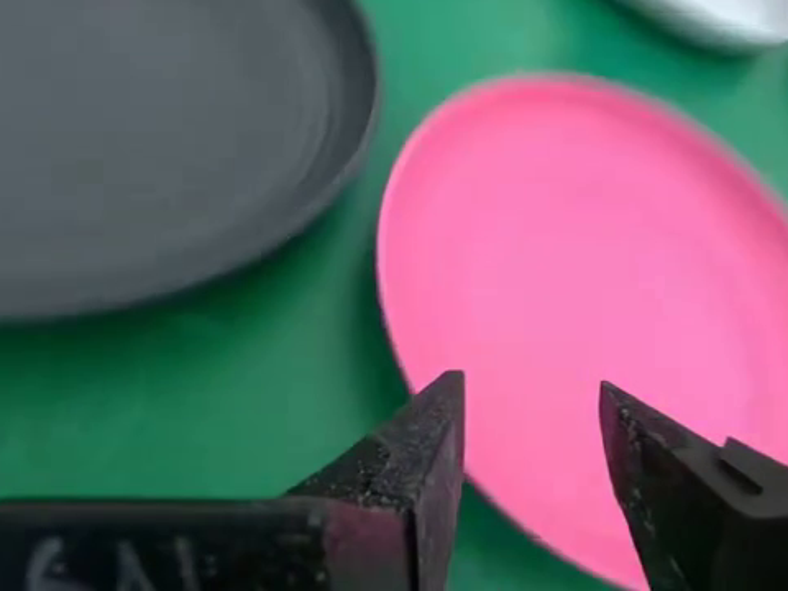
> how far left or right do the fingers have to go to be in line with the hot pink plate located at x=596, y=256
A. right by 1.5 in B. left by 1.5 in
A.
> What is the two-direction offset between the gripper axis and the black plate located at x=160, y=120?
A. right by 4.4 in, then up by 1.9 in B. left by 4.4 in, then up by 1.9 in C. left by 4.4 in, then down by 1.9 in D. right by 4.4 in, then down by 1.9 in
B.
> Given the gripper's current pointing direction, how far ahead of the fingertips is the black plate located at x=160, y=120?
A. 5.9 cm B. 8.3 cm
B.
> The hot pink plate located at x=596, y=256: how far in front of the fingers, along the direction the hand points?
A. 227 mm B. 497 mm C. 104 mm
C.
